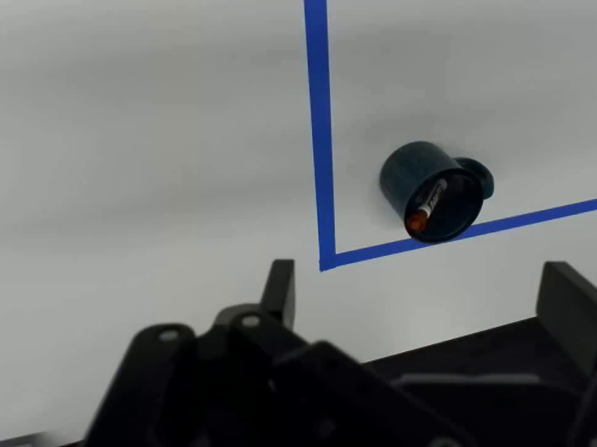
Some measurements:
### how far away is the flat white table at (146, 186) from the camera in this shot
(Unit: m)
Its depth is about 0.529m.

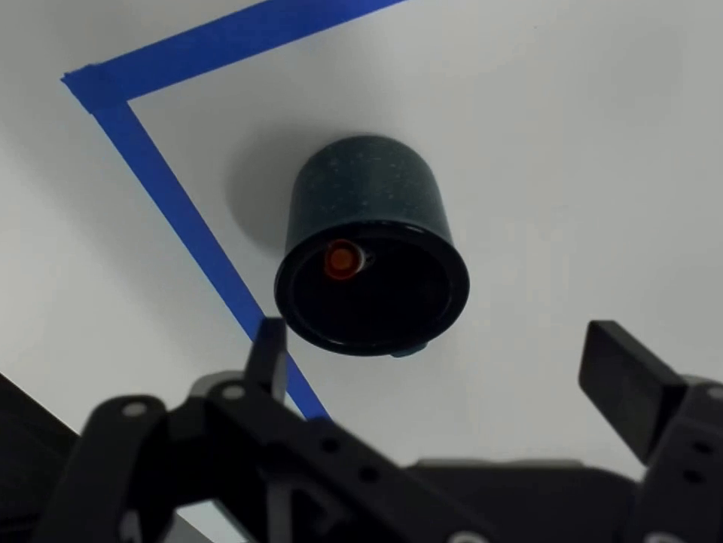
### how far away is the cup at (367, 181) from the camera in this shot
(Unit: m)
Its depth is about 0.294m.

